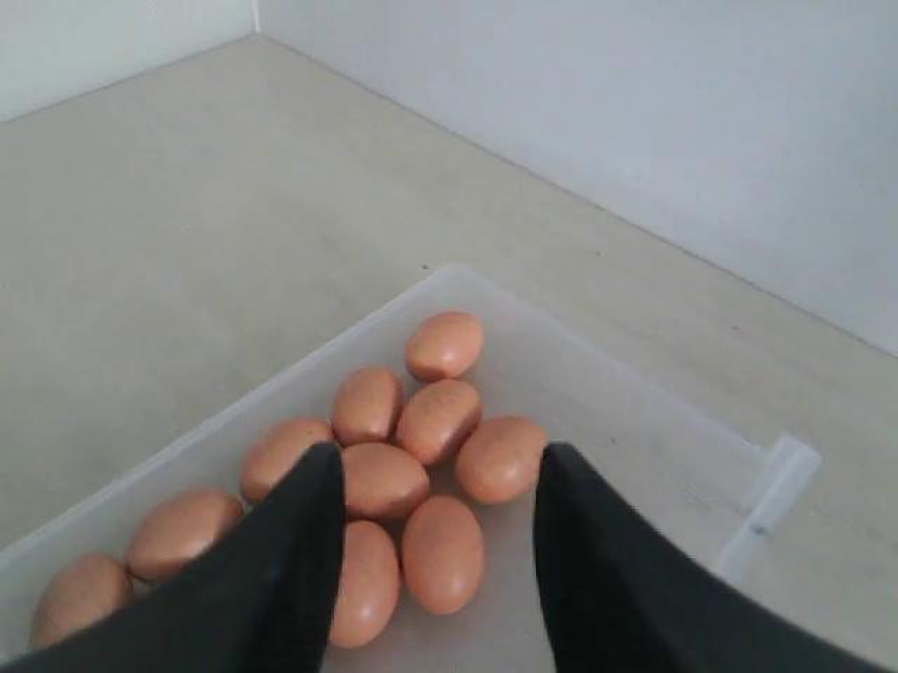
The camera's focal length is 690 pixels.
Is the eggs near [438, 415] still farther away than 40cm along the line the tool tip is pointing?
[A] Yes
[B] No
B
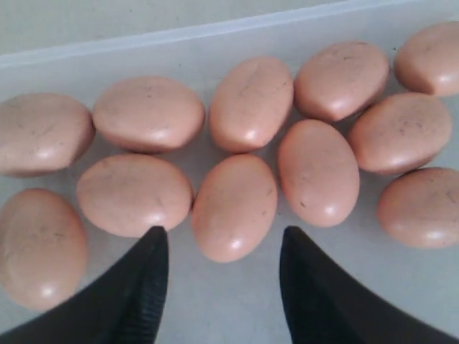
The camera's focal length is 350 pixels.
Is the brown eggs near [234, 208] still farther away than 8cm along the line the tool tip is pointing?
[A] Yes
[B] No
B
